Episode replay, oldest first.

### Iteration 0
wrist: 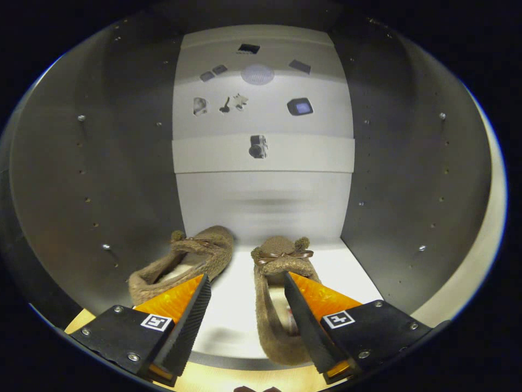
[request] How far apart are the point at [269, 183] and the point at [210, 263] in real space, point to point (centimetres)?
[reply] 18.5
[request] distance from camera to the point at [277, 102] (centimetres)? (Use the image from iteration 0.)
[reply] 27.5
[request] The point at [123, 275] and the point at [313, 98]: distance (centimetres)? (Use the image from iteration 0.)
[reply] 42.7

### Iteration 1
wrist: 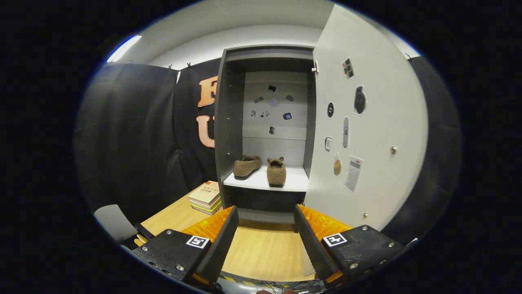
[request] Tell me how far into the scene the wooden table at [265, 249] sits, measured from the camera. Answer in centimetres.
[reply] 42.2
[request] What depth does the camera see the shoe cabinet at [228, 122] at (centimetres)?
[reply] 52.0
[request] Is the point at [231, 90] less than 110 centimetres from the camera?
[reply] yes
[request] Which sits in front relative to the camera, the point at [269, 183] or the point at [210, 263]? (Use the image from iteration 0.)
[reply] point at [210, 263]
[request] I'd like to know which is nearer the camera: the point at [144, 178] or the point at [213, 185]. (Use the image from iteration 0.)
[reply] point at [144, 178]
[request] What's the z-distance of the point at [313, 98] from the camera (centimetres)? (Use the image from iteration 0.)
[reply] 27.1
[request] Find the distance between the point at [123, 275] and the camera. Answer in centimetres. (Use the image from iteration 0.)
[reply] 14.4
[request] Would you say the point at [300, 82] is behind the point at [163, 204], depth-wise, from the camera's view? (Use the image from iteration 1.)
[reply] no
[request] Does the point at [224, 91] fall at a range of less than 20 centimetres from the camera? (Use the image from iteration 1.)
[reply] no
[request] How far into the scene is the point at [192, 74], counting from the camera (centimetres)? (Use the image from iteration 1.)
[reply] 90.8
